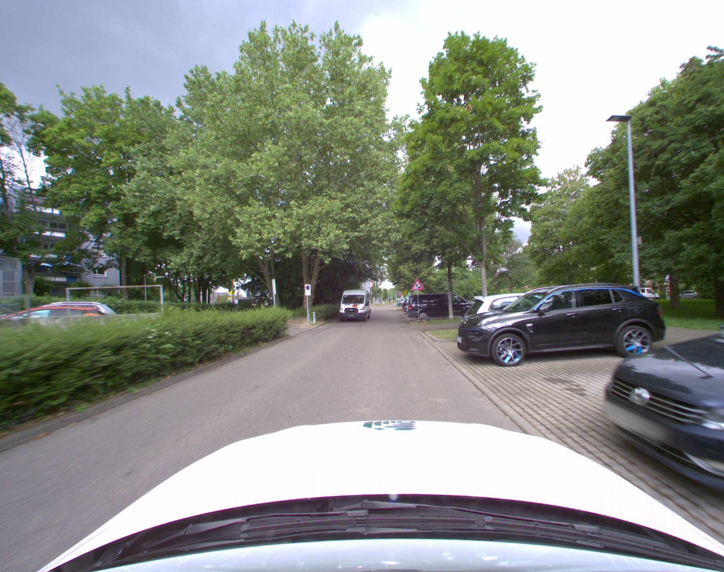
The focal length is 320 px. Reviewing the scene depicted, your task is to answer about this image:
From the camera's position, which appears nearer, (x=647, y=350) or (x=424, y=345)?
(x=647, y=350)

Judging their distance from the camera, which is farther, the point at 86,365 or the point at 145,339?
the point at 145,339

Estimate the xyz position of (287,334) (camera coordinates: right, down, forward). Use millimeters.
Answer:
(-3190, 2090, 14170)

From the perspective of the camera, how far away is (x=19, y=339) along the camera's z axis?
4025mm

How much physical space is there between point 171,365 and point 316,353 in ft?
12.5

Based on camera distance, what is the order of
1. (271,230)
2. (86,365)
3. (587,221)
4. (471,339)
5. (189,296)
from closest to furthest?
(86,365)
(471,339)
(271,230)
(587,221)
(189,296)

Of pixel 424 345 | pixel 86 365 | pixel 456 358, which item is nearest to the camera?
pixel 86 365

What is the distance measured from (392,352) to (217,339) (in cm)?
464

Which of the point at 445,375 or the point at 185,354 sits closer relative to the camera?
the point at 445,375

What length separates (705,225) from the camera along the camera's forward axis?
11.4 meters

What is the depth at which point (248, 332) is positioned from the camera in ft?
33.6

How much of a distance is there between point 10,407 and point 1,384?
298 millimetres

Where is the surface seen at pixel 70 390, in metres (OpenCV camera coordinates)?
(-3.82, 1.37, 4.47)

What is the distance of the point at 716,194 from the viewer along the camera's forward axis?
31.2 ft

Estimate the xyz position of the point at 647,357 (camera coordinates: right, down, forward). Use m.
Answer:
(2.69, 0.67, 2.80)

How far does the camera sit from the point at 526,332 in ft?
21.7

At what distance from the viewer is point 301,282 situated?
102 ft

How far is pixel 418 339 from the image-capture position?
1229 cm

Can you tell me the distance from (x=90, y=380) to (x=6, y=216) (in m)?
33.3

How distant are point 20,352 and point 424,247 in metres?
15.4

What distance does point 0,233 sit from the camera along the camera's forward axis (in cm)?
2605

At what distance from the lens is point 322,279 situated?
31.2 metres

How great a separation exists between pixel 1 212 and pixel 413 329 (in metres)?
33.4
